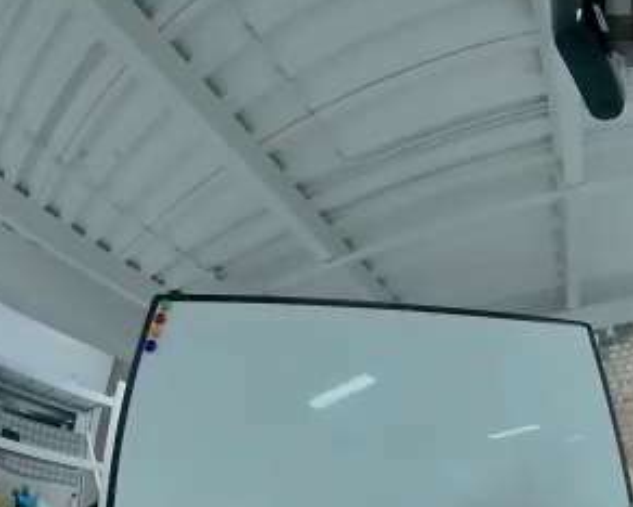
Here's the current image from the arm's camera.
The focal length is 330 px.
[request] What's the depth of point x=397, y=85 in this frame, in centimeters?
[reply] About 148.6cm from the camera.
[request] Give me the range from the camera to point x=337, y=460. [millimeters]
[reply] Roughly 544mm from the viewpoint.
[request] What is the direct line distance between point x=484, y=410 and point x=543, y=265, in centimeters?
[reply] approx 202.5cm
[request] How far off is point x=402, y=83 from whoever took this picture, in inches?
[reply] Around 58.1in.
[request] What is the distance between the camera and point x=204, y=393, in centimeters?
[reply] 66.8cm, roughly.
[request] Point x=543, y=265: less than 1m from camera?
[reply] no
